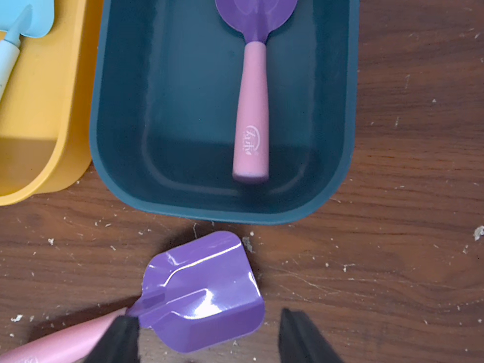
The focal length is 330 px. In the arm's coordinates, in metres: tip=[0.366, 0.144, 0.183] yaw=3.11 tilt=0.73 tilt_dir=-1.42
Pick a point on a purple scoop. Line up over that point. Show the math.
Purple scoop: at (201, 293)
Spot straight below the gripper: (229, 276)
Error right in the image ≈ -0.020 m
Error up in the image ≈ -0.012 m
Image right, in the arm's axes = (cos(yaw), sin(yaw)) = (cos(3.11), sin(3.11)) = (-1.000, 0.032)
Image up, in the arm's axes = (-sin(yaw), cos(yaw)) = (-0.032, -1.000)
Move = error right × image right + error up × image up = -0.020 × (-1.000, 0.032) + (-0.012) × (-0.032, -1.000) = (0.020, 0.011) m
Goal = tip + move = (0.366, 0.144) + (0.020, 0.011) = (0.386, 0.155) m
Distance to move = √(0.020² + 0.011²) = 0.023 m
Lined up before the move (within 0.02 m)? 0.023 ≥ 0.02, so no
